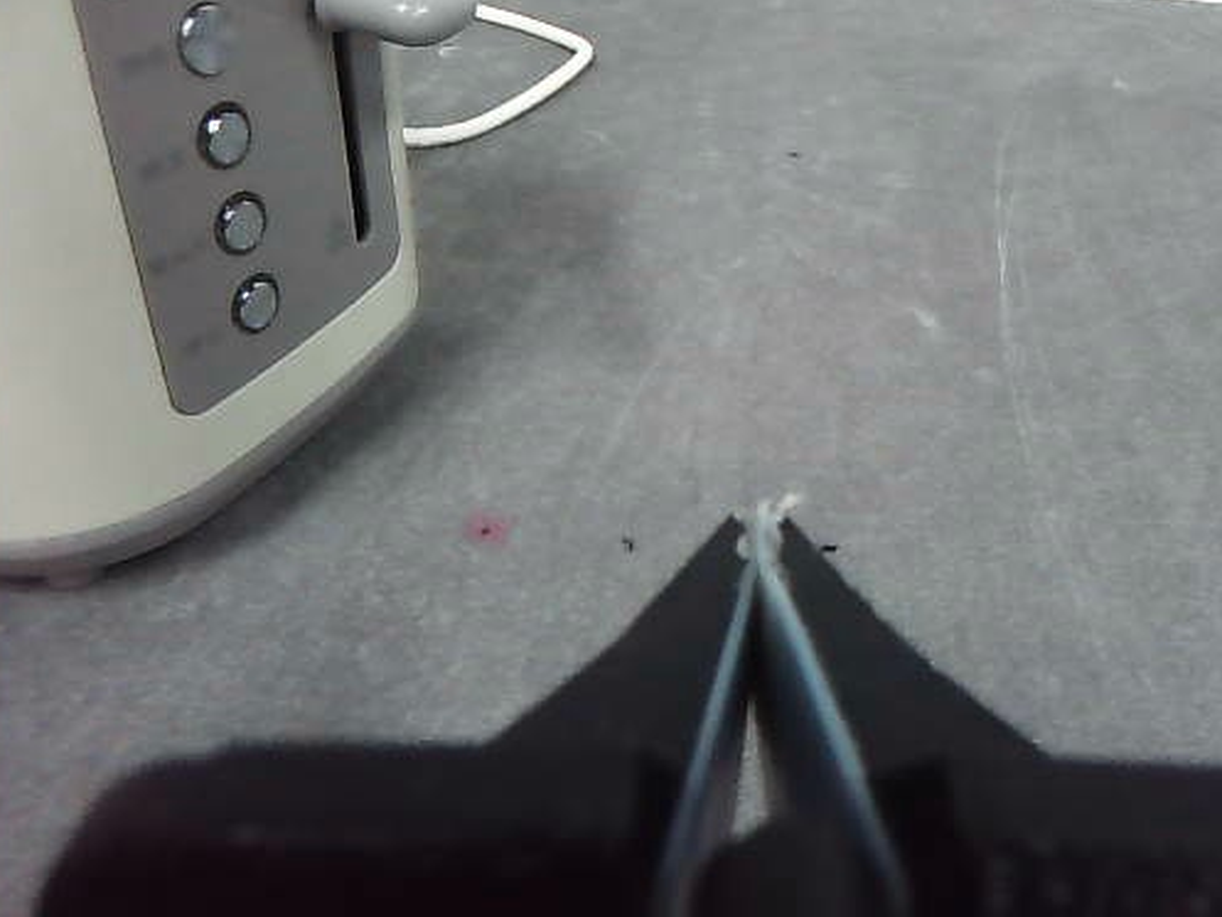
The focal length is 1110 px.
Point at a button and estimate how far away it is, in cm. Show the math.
Pixel: (207, 25)
Endpoints: (206, 3), (206, 74)
Size in the image = 74 - 3 = 71 px
Physical size ≈ 1.4 cm
Distance from the camera = focal length · physical size / size in the image = 1110 · 1.4 / 71 = 21.9 cm
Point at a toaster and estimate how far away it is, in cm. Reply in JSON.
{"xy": [197, 271], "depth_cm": 23.5}
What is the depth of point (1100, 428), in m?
0.348
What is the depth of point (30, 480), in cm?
22.8
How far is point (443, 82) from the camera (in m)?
0.526
